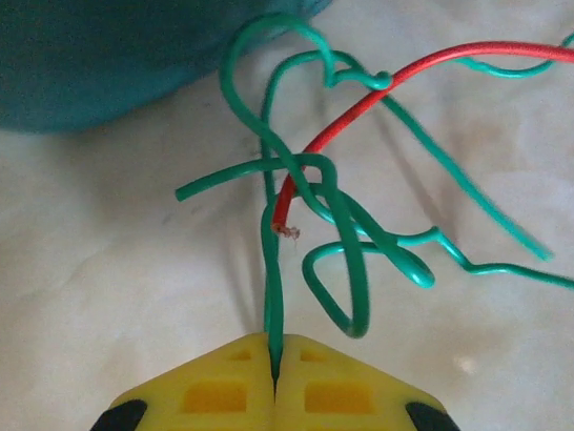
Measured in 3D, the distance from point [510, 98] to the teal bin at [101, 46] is 13.0 centimetres.
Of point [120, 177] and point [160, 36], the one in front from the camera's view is point [160, 36].
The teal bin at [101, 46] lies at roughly 8.3 centimetres from the camera.
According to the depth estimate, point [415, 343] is 11.1 centimetres from the camera.
